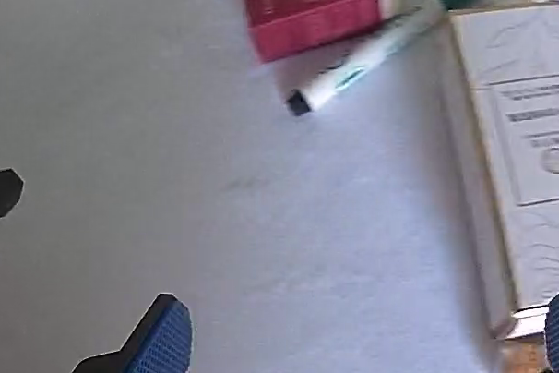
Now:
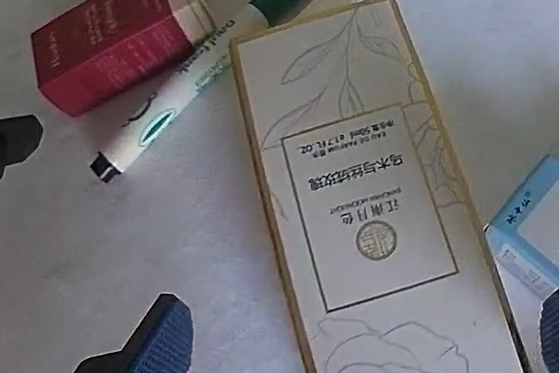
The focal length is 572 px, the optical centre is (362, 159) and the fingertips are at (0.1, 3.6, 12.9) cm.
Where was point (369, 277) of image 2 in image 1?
[550, 185]
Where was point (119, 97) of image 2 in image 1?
[316, 50]
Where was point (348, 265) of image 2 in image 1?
[536, 175]
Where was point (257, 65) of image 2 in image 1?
[470, 31]
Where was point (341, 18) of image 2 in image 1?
[529, 10]
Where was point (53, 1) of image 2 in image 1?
out of view
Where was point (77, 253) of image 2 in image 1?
[260, 172]
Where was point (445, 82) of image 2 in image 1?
out of view
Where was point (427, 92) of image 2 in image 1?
out of view
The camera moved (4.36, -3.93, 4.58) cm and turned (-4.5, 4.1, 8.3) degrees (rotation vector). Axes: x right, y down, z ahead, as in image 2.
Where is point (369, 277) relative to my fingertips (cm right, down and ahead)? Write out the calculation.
Same point in image 1: (550, 185)
Lens distortion: small
Corrected for the turn = (550, 185) rotated by (4.5, -4.1, -8.3) degrees = (504, 116)
Shift in y = 116 - 277 = -161 px
Pixels from centre = 116 - 159 = -43 px
Depth = (focal length * move down - pixels from centre * move ahead) / shift = (572 * (-3.93) - (-43) * 4.58) / (-161) = (-2247.96 - (-196.94)) / (-161) = -2051.02 / (-161) = 12.7 cm
Right of the camera = (x - centre x) * depth / focal length = (369 - 362) * 12.7 / 572 = 0.2 cm
Down from the camera = (y - centre y) * depth / focal length = (277 - 159) * 12.7 / 572 = 2.6 cm
Offset = (right, down, depth) - fingertips = (0.2, 2.6, 12.7) - (0.1, 3.6, 12.9) = (0.1, -1.0, -0.2) cm
If I closed now, would that point be between the fingertips? maybe
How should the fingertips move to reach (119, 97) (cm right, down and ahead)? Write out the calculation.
Same point in image 1: (316, 50)
Lens distortion: too large to triangulate
Estimated depth ~ 20.7 cm
Right of the camera ~ -9.4 cm
Down from the camera ~ -2.4 cm
Offset = (right, down, depth) - fingertips = (-9.4, -2.4, 20.7) - (0.1, 3.6, 12.9) = (-9.5, -6.0, 7.8) cm
If I closed now, would that point be between the fingertips? no
